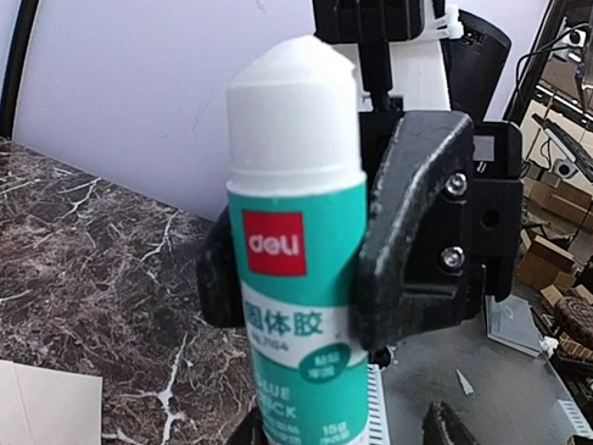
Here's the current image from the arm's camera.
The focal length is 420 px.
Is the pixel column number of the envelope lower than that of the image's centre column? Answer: yes
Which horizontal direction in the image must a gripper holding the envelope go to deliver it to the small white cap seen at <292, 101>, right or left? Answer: right
